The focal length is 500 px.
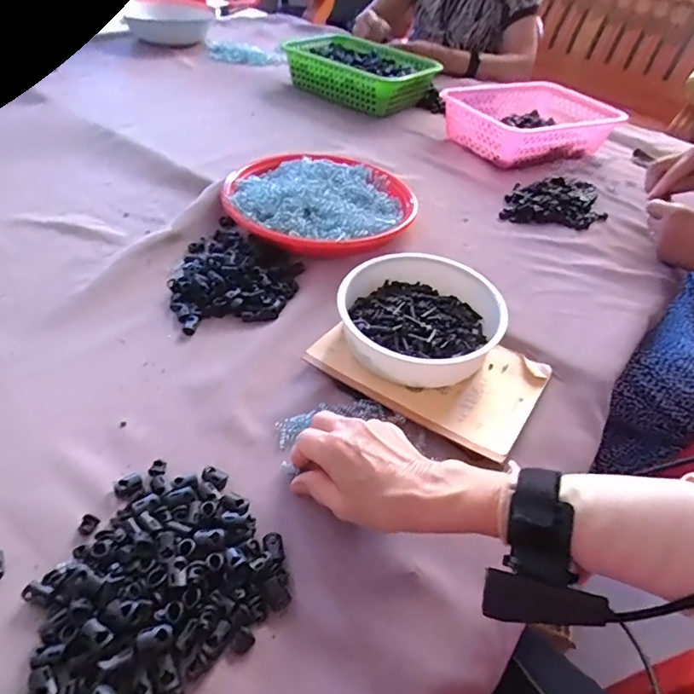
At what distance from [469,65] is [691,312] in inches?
29.12

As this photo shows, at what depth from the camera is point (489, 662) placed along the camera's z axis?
1.067 ft

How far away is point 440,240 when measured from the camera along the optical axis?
2.201 feet

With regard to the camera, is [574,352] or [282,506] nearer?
[282,506]

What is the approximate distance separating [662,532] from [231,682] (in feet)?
0.852

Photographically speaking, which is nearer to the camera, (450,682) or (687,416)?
(450,682)

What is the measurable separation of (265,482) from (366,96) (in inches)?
32.39

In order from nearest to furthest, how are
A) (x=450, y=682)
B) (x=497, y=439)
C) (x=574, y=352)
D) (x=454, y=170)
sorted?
1. (x=450, y=682)
2. (x=497, y=439)
3. (x=574, y=352)
4. (x=454, y=170)

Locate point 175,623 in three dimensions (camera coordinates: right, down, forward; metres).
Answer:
(-0.104, 0.167, 0.304)

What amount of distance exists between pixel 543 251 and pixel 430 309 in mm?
248

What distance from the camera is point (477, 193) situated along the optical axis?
77.5 centimetres

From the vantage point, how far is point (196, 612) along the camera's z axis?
0.312m

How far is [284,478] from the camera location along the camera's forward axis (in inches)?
15.81

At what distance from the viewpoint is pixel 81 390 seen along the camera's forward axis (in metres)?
0.451

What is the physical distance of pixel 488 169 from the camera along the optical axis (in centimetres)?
86.5

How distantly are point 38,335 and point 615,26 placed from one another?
225.8 cm

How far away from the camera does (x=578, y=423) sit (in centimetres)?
47.7

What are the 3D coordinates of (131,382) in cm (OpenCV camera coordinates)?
(-19.7, 3.2, 46.1)

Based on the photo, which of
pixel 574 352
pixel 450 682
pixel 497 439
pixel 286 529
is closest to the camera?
pixel 450 682

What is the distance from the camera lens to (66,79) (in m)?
1.013

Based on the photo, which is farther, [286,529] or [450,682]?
[286,529]

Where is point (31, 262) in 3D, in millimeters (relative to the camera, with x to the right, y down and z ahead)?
(-363, -97, 578)
